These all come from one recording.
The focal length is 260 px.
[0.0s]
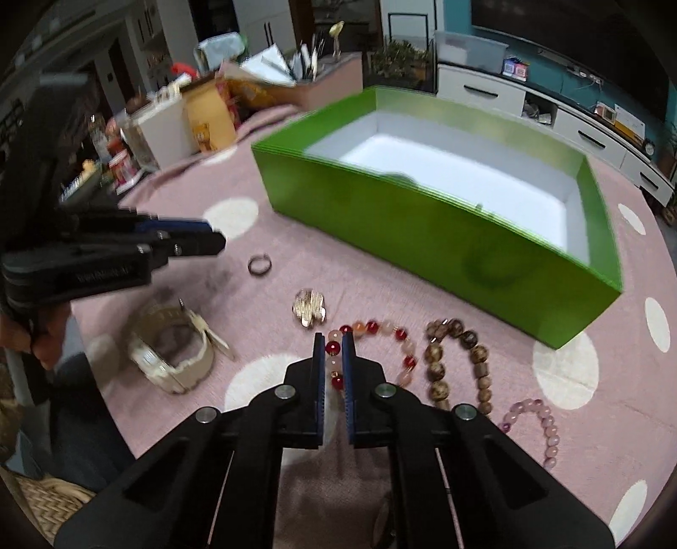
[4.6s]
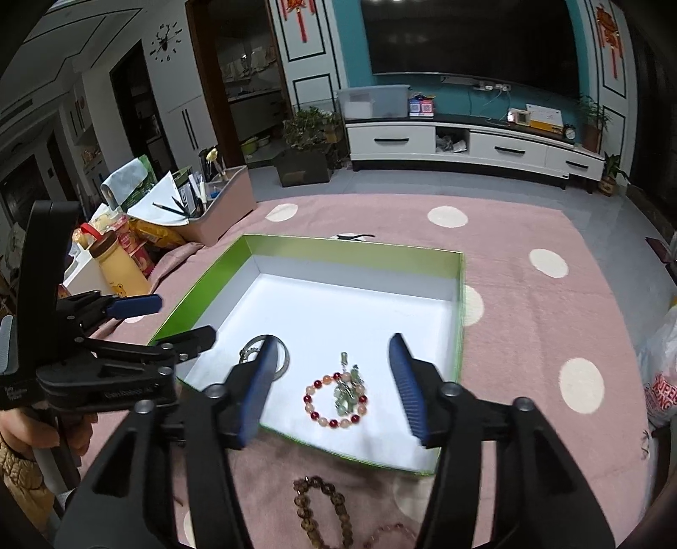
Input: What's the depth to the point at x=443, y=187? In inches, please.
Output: 57.7 in
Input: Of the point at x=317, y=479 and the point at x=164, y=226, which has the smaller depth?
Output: The point at x=317, y=479
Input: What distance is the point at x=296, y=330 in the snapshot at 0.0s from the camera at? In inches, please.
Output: 6.6 in
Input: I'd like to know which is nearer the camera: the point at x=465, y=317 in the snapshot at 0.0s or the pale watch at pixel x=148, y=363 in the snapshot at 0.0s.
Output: The pale watch at pixel x=148, y=363 in the snapshot at 0.0s
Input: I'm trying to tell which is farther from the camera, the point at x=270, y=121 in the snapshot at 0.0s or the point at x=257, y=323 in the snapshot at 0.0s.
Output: The point at x=270, y=121 in the snapshot at 0.0s
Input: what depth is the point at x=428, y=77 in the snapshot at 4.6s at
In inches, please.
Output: 55.2 in
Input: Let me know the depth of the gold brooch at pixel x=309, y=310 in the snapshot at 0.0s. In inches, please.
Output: 6.4 in
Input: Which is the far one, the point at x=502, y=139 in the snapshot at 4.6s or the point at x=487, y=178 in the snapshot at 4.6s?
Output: The point at x=487, y=178 in the snapshot at 4.6s
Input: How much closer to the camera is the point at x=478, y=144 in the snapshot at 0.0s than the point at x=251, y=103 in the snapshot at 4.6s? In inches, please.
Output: 96.1 in
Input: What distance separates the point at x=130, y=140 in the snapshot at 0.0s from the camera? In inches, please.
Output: 14.0 in
